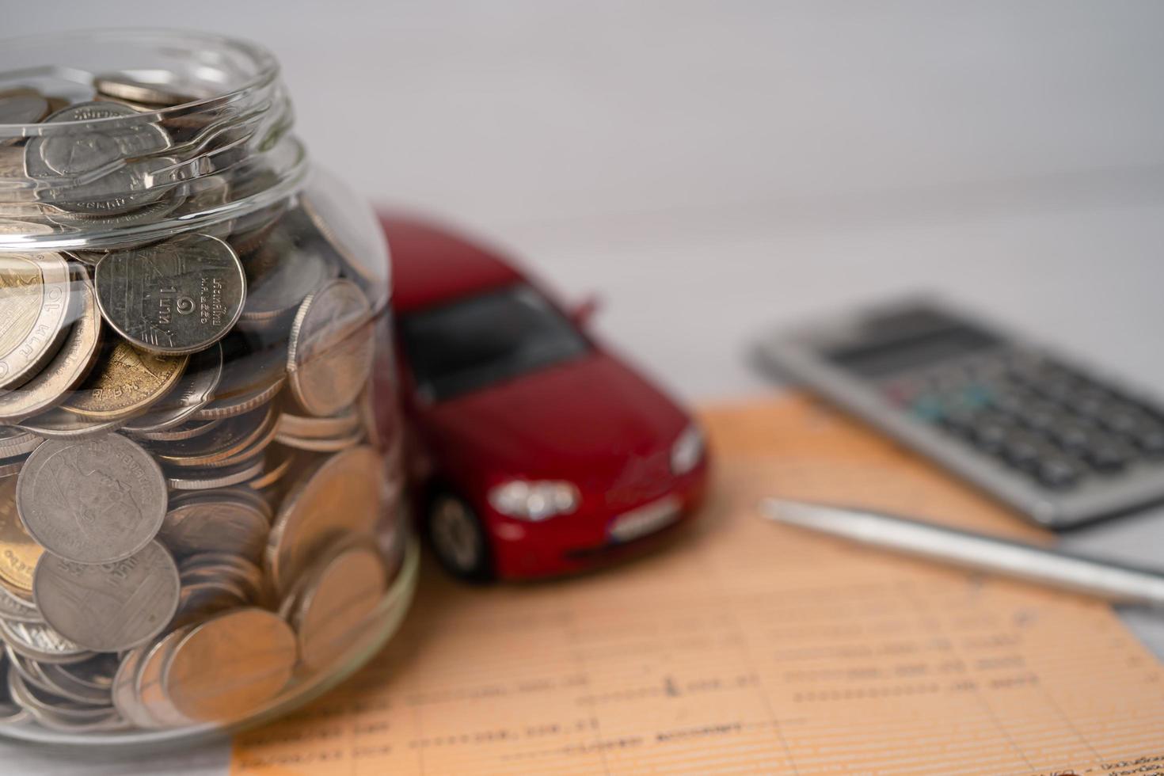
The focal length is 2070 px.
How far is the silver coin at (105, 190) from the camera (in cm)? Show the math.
Endpoints: (39, 203), (171, 162)
Real span ≈ 2.1 cm
Span in pixels = √((171 − 39)² + (203 − 162)²) = 138 px
Distance = focal length × real span ÷ span in pixels = 2070 × 2.1 ÷ 138 = 31.5 cm
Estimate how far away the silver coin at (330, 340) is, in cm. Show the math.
Endpoints: (331, 280), (331, 416)
Real span ≈ 2.2 cm
Span in pixels = 416 − 280 = 136 px
Distance = focal length × real span ÷ span in pixels = 2070 × 2.2 ÷ 136 = 33.5 cm
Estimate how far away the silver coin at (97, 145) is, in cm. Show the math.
Endpoints: (25, 173), (166, 131)
Real span ≈ 2.2 cm
Span in pixels = √((166 − 25)² + (173 − 131)²) = 147 px
Distance = focal length × real span ÷ span in pixels = 2070 × 2.2 ÷ 147 = 31.0 cm
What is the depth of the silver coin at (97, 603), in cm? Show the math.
Endpoints: (33, 597), (180, 597)
Real span ≈ 2.3 cm
Span in pixels = 180 − 33 = 147 px
Distance = focal length × real span ÷ span in pixels = 2070 × 2.3 ÷ 147 = 32.4 cm
